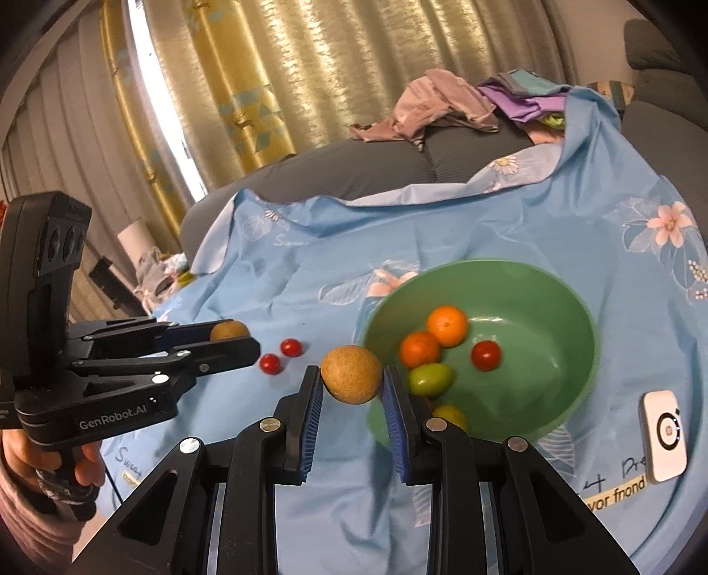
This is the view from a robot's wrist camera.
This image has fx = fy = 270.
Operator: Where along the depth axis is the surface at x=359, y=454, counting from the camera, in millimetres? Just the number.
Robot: 195
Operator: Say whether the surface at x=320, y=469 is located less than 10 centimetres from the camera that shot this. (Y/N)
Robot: N
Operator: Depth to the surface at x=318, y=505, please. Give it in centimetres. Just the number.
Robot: 18.1
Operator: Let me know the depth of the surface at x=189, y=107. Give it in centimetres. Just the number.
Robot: 75.7
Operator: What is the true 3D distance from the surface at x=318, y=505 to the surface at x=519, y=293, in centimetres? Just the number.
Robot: 28.1
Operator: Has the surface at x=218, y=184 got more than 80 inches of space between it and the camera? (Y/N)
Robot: N
